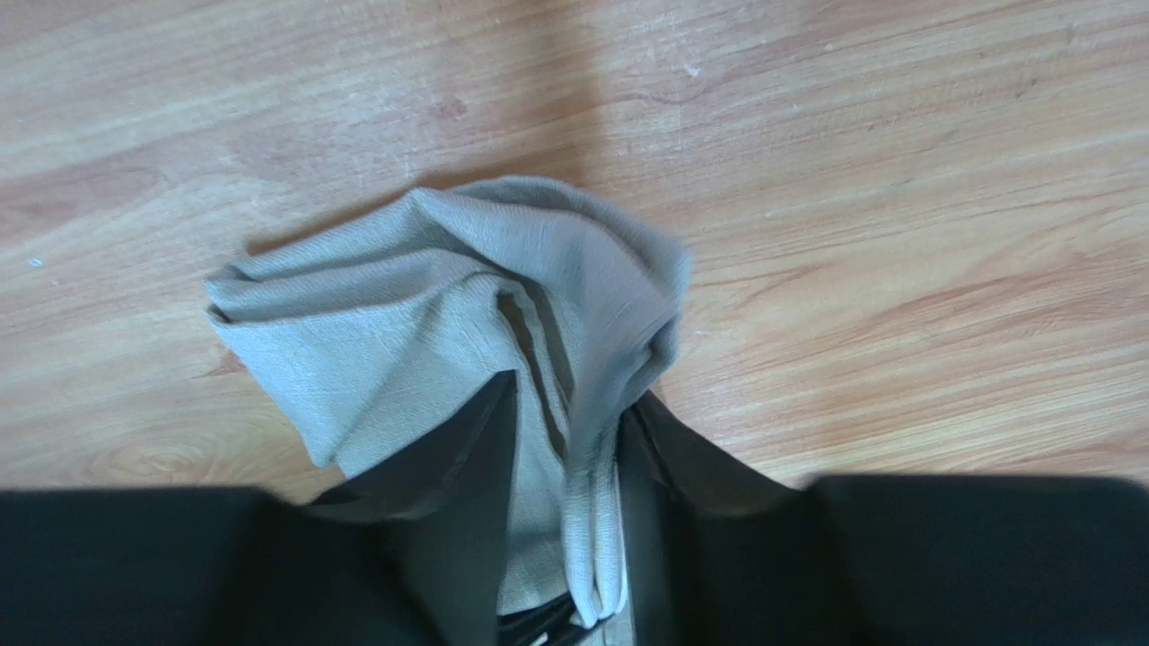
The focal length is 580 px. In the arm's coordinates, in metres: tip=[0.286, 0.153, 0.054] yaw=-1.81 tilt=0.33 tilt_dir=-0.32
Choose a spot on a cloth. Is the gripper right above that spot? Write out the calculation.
Cloth: at (496, 274)
Going straight down, the gripper lands at: (563, 327)
Offset right in the image ≈ -0.020 m
Offset up in the image ≈ 0.017 m
Image right, in the arm's axes = (cos(yaw), sin(yaw)) = (cos(-1.81), sin(-1.81)) = (-0.237, -0.972)
Image up, in the arm's axes = (-sin(yaw), cos(yaw)) = (0.972, -0.237)
Move = offset right * image right + offset up * image up = -0.020 * (-0.237, -0.972) + 0.017 * (0.972, -0.237) = (0.021, 0.015) m
New position = tip + move = (0.286, 0.153) + (0.021, 0.015) = (0.307, 0.168) m
Length of the move = sqrt(0.021^2 + 0.015^2) = 0.026 m
Lined up (within 0.02 m)? 0.026 >= 0.02, so no
